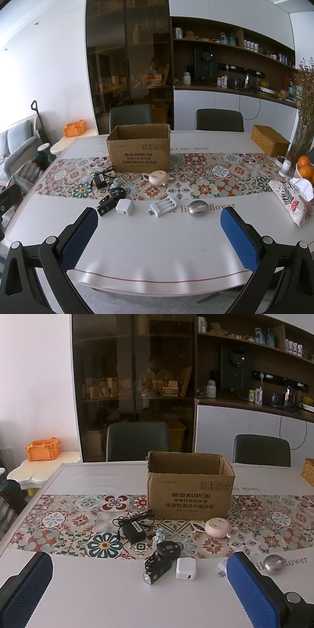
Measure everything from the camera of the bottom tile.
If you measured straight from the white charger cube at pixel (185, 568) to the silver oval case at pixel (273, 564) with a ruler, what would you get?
about 8.6in
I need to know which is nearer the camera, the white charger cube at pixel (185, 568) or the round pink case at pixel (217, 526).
the white charger cube
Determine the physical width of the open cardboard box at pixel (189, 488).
about 9.1in
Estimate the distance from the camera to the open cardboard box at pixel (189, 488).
about 21.1in
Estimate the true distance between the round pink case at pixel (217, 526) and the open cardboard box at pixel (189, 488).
about 4.9in
